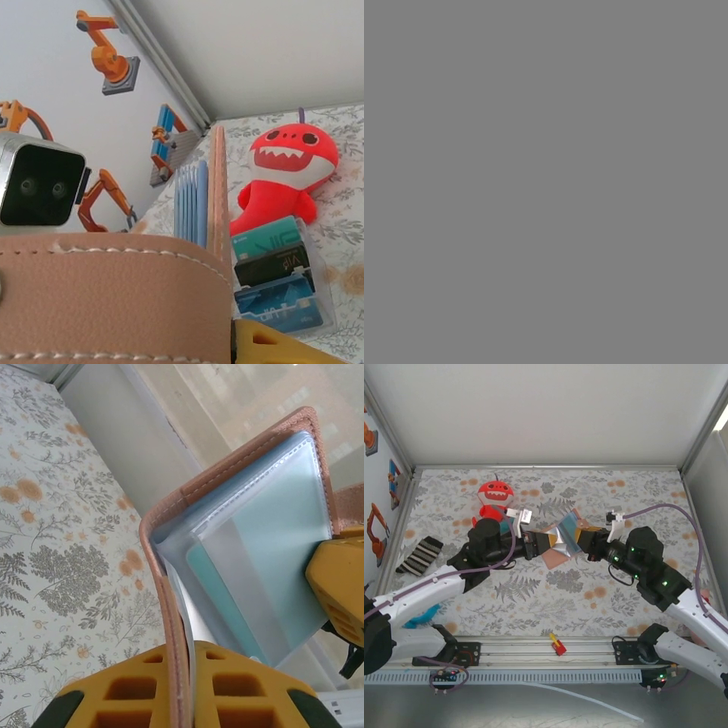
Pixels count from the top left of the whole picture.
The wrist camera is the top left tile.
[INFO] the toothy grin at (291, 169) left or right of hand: right
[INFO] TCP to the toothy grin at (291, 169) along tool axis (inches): 16.1
